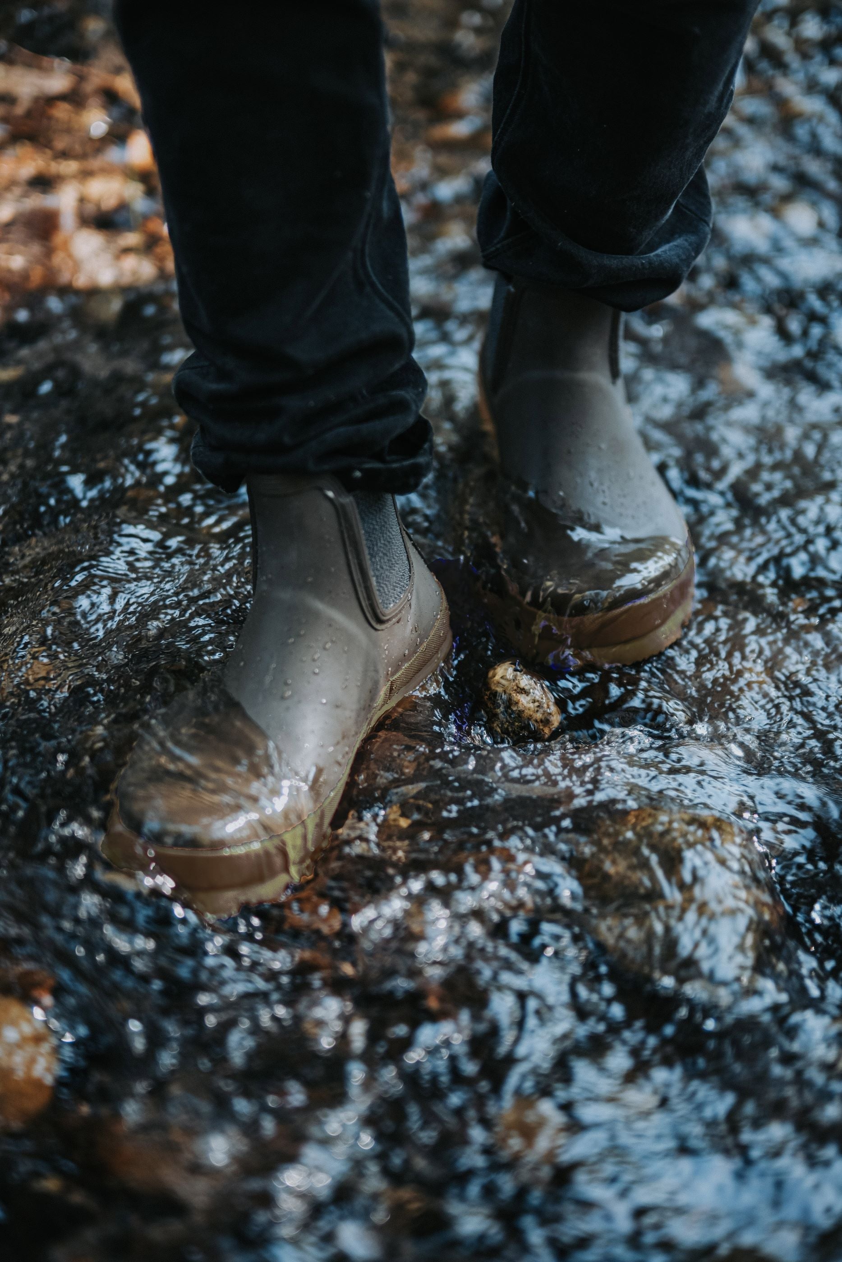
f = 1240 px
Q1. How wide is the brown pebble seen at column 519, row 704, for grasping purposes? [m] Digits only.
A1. 0.052

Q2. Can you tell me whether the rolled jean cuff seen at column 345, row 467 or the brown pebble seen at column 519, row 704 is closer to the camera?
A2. rolled jean cuff

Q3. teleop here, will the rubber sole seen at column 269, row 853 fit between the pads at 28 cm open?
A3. yes

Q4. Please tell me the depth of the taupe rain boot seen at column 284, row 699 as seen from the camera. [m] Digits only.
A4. 0.780

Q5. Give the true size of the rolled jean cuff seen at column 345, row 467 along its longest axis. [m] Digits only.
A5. 0.148

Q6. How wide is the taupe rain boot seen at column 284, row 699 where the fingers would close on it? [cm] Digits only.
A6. 9.5

